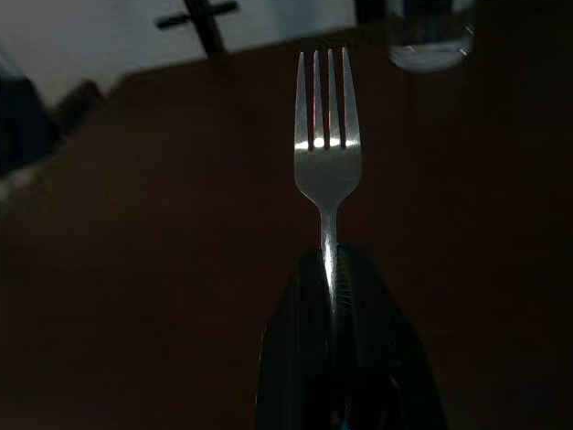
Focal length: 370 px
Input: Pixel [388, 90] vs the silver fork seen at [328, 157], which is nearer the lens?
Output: silver fork seen at [328, 157]
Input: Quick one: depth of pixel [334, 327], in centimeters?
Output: 7.3
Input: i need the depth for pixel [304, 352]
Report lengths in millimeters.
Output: 68
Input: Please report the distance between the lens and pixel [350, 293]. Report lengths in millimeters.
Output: 78
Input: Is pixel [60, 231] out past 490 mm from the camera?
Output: Nope
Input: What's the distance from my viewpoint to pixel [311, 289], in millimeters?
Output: 82
